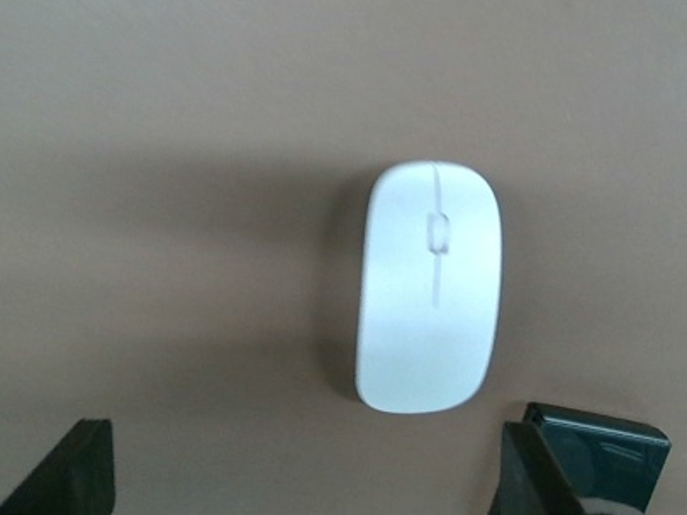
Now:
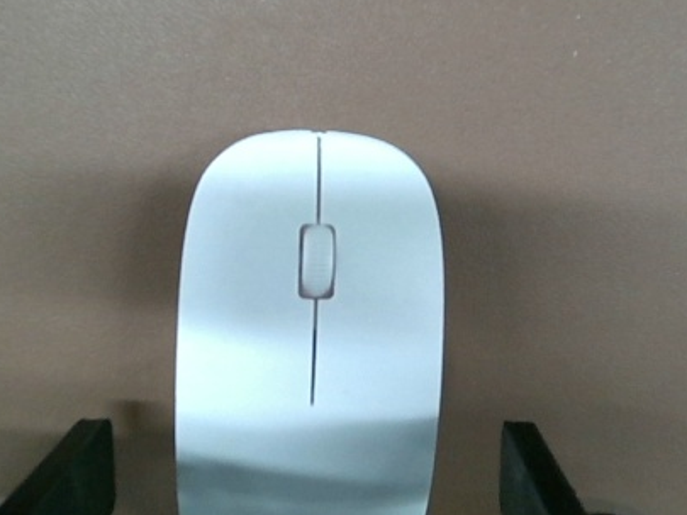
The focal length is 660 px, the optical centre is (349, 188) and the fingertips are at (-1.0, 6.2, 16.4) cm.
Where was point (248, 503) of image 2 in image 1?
[398, 362]
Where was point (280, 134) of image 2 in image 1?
[414, 164]
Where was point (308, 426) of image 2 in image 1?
[431, 318]
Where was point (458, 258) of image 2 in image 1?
[506, 230]
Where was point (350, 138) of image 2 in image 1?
[450, 166]
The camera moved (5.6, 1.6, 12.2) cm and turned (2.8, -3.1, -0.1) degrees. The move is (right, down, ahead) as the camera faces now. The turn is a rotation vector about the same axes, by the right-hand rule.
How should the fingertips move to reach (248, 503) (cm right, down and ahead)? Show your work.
In image 1: (398, 362)
Lens distortion: small
Corrected for the turn = (398, 362) rotated by (-2.8, 3.1, 0.1) degrees = (435, 398)
Parallax in x = 435 − 248 = 187 px
Pixels from centre = 435 − 349 = 86 px
Depth = (focal length × move right − pixels from centre × move ahead) / parallax = (660 × 5.6 − 86 × 12.2) / 187 = (3696 − 1049.2) / 187 = 2646.8 / 187 = 14.2 cm
Right of the camera = (x − centre x) × depth / focal length = (248 − 349) × 14.2 / 660 = -2.2 cm
Down from the camera = (y − centre y) × depth / focal length = (503 − 188) × 14.2 / 660 = 6.8 cm
Offset = (right, down, depth) − fingertips = (-2.2, 6.8, 14.2) − (-1.0, 6.2, 16.4) = (-1.2, 0.6, -2.2) cm
Between the fingers? yes
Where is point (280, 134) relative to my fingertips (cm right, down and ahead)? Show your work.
In image 1: (414, 164)
Lens distortion: small
Corrected for the turn = (414, 164) rotated by (-2.8, 3.1, 0.1) degrees = (450, 196)
Parallax in x = 450 − 280 = 170 px
Pixels from centre = 450 − 349 = 101 px
Depth = (focal length × move right − pixels from centre × move ahead) / parallax = (660 × 5.6 − 101 × 12.2) / 170 = (3696 − 1232.2) / 170 = 2463.8 / 170 = 14.5 cm
Right of the camera = (x − centre x) × depth / focal length = (280 − 349) × 14.5 / 660 = -1.5 cm
Down from the camera = (y − centre y) × depth / focal length = (134 − 188) × 14.5 / 660 = -1.2 cm
Offset = (right, down, depth) − fingertips = (-1.5, -1.2, 14.5) − (-1.0, 6.2, 16.4) = (-0.5, -7.4, -1.9) cm
Between the fingers? no
